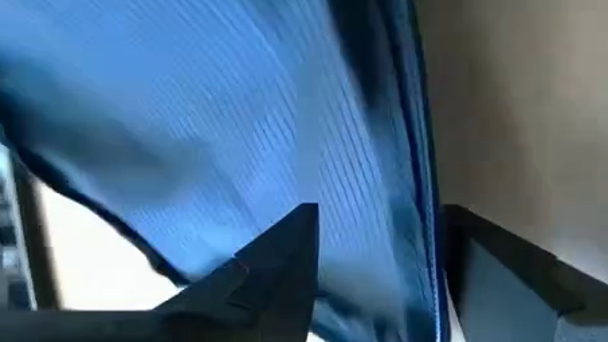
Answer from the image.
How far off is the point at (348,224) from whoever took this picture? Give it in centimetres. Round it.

14 centimetres.

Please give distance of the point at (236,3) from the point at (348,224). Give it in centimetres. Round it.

8 centimetres.

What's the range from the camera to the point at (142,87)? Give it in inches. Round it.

7 inches.

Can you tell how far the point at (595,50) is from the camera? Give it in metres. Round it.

0.09 metres.

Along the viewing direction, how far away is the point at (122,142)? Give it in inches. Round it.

9 inches.

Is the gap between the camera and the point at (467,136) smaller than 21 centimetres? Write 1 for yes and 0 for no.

1

